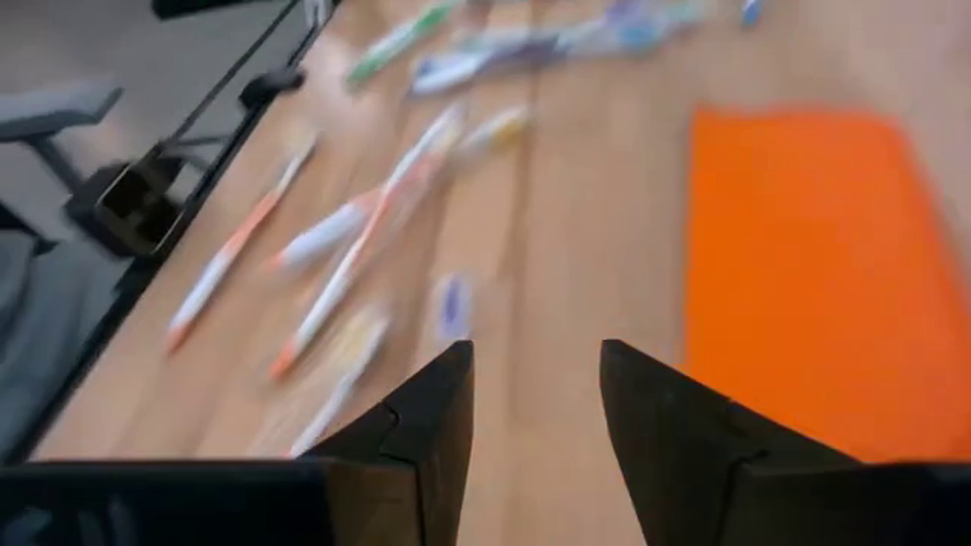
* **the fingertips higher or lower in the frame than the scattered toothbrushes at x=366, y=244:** lower
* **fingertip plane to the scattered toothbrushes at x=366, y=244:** 0.167 m
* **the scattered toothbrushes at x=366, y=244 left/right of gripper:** left
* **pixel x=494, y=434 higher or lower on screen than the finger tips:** lower
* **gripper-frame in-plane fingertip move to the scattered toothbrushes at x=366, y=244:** left: 0.079 m; down: 0.025 m
